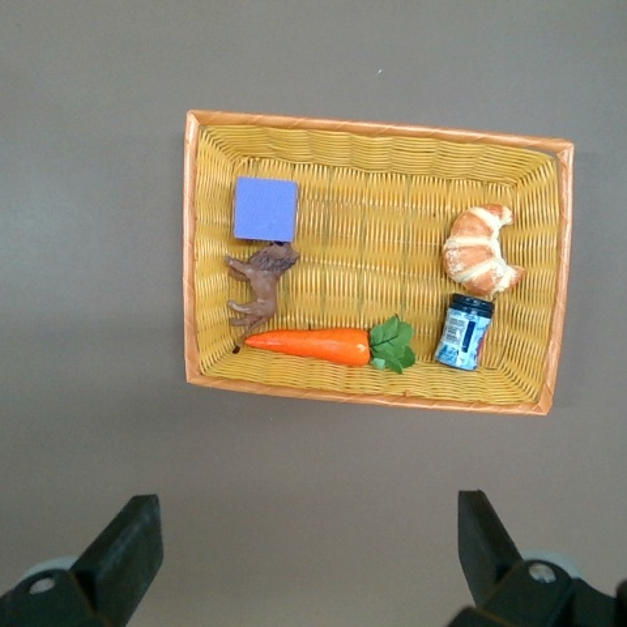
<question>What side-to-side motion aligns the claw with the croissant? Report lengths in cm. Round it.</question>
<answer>right by 15 centimetres</answer>
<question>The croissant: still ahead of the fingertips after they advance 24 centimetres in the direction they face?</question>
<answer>yes</answer>
